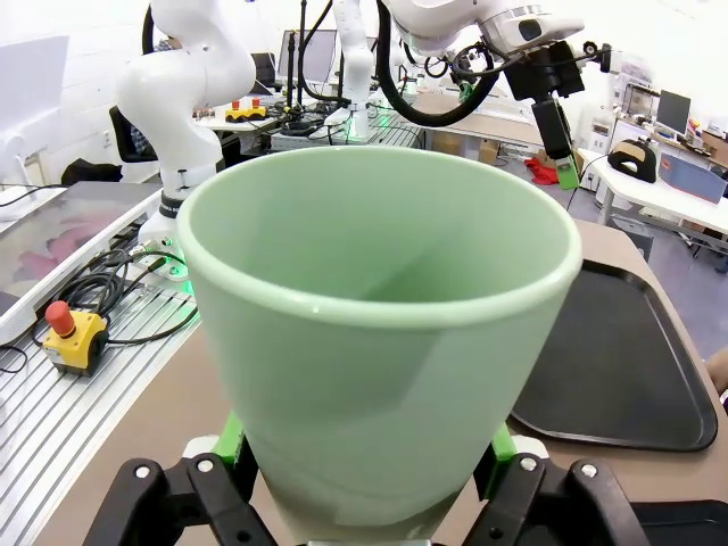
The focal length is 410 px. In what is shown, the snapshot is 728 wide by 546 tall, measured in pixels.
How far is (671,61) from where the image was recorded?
3246mm

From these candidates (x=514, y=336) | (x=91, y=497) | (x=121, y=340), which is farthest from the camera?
(x=121, y=340)

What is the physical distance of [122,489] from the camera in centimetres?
7.9

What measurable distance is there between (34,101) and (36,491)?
42.43 inches

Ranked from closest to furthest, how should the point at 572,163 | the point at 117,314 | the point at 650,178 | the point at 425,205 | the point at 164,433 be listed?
the point at 425,205
the point at 164,433
the point at 572,163
the point at 117,314
the point at 650,178

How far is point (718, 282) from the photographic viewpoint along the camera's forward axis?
2390mm

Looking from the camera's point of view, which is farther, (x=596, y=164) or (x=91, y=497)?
(x=596, y=164)

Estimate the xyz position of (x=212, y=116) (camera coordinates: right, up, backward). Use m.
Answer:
(-0.744, 0.808, -1.796)

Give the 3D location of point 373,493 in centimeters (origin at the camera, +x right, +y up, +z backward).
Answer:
(0.2, -4.7, -8.4)

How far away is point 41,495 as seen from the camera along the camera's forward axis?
0.32 meters

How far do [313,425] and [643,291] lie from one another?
0.62 m

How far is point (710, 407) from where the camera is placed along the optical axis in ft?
1.02

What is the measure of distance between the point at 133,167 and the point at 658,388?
280.8 cm

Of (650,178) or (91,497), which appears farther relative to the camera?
(650,178)

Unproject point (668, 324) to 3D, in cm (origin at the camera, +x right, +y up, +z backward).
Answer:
(40.1, -5.5, -44.0)

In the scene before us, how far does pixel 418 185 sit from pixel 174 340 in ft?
1.84

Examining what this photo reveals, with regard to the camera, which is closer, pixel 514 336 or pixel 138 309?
pixel 514 336

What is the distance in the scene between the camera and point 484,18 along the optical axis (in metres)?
0.39

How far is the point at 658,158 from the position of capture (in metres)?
1.27

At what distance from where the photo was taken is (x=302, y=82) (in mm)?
1778

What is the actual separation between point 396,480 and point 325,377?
36 millimetres

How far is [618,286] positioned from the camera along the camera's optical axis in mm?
530

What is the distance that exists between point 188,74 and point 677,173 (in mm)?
1551
